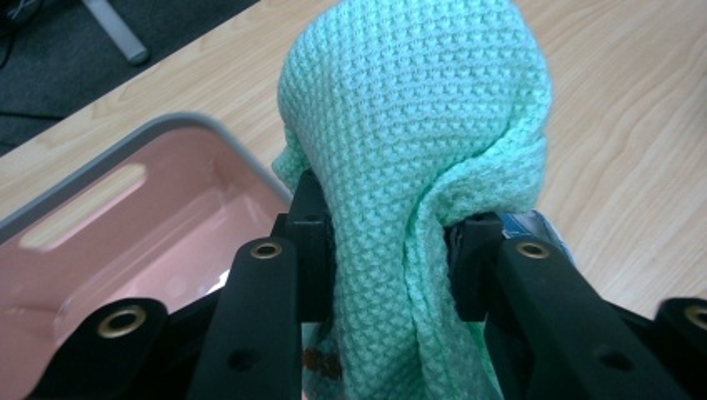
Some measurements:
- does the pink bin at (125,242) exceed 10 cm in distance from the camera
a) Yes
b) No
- a
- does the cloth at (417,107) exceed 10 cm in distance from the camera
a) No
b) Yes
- a
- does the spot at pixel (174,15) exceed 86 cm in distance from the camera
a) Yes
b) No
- a
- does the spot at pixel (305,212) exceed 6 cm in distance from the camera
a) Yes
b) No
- a
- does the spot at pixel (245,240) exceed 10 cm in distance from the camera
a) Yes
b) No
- a
